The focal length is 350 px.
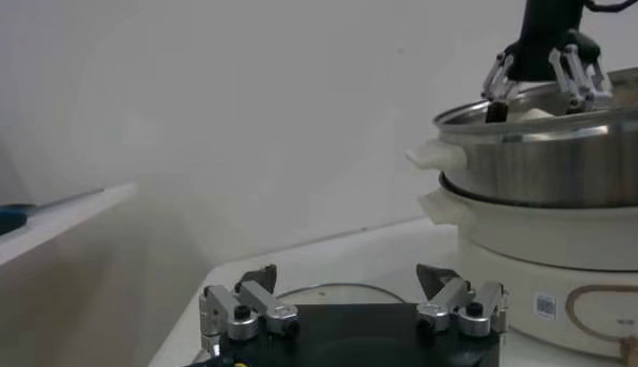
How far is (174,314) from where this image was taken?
0.755 metres

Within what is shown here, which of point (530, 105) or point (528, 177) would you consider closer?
point (528, 177)

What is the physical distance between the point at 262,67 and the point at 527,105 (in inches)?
17.15

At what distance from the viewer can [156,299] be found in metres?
0.747

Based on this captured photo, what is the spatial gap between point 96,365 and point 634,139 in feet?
3.278

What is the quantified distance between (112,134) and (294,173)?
1.151 ft

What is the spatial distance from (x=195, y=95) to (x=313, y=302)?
0.427 m

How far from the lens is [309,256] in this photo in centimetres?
65.3

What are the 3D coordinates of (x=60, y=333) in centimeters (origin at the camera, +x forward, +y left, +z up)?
(76.4, 56.2, -32.5)

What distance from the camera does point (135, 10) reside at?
620mm

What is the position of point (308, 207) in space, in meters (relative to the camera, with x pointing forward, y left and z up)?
(0.701, 0.021, -0.048)

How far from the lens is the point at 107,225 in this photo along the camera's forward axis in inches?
27.94

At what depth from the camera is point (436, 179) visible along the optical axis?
686 mm

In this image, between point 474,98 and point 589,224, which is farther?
point 474,98

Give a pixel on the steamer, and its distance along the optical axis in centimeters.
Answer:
(560, 150), 25.4 centimeters

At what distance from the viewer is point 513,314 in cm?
33.1

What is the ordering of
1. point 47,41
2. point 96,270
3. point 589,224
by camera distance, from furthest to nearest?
point 96,270 → point 47,41 → point 589,224

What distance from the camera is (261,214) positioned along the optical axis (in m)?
0.705
